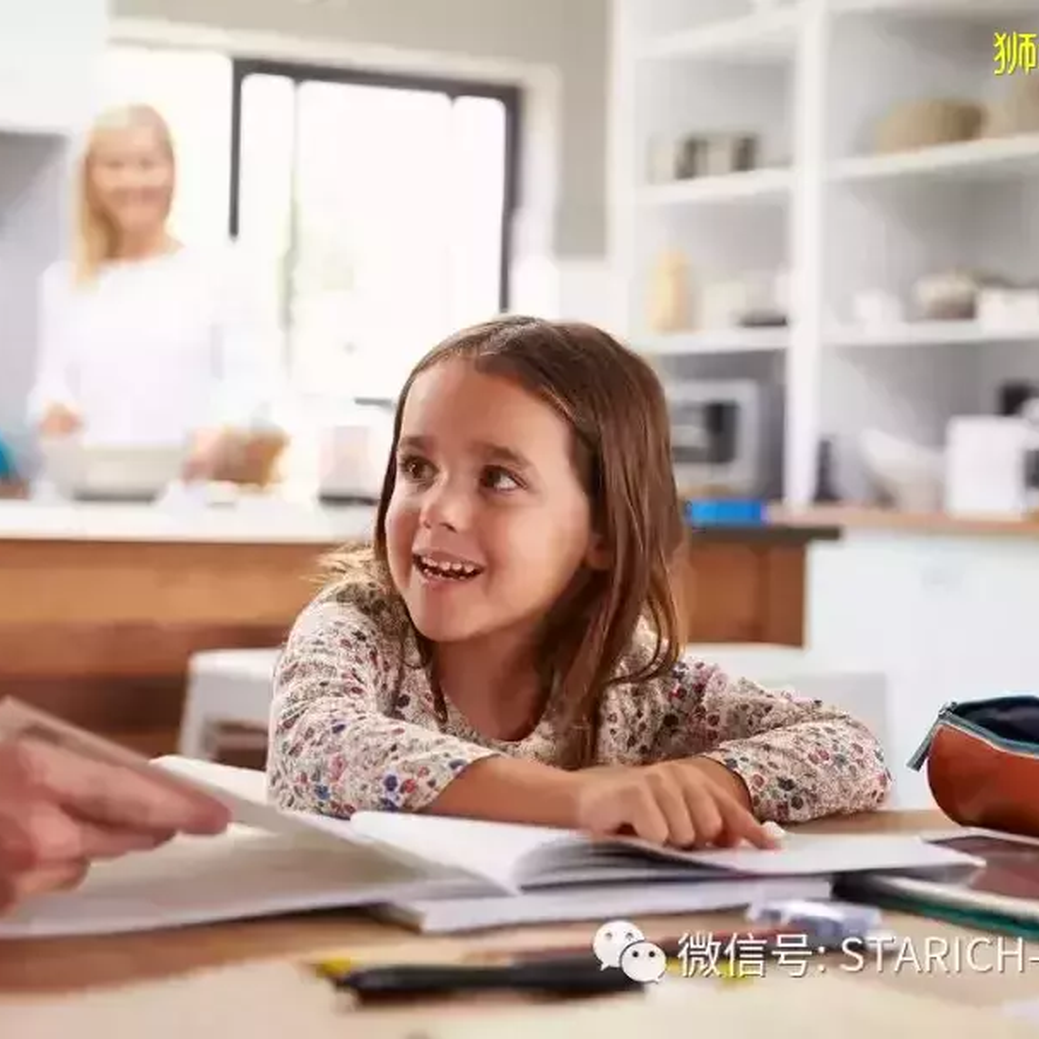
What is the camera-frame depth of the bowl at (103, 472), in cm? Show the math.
Opposite edges: (41, 463), (181, 471)
Real span across the line of sight ≈ 24.8 cm
Span in pixels = √((181 − 41)² + (471 − 463)²) = 140 px
Focal length ≈ 1900 px
Distance = focal length × real span ÷ span in pixels = 1900 × 24.8 ÷ 140 = 336.6 cm
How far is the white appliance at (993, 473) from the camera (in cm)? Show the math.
Opposite edges: (993, 415), (993, 517)
Real span across the line of sight ≈ 23.4 cm
Span in pixels = 517 − 415 = 102 px
Distance = focal length × real span ÷ span in pixels = 1900 × 23.4 ÷ 102 = 435.9 cm
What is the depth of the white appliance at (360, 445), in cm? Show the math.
Opposite edges: (356, 399), (356, 503)
Real span across the line of sight ≈ 16.0 cm
Span in pixels = 503 − 399 = 104 px
Distance = focal length × real span ÷ span in pixels = 1900 × 16.0 ÷ 104 = 292.3 cm
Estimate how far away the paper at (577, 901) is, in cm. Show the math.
Opposite edges: (394, 921), (831, 884)
Real span across the line of sight ≈ 18.9 cm
Span in pixels = √((831 − 394)² + (921 − 884)²) = 439 px
Distance = focal length × real span ÷ span in pixels = 1900 × 18.9 ÷ 439 = 81.8 cm
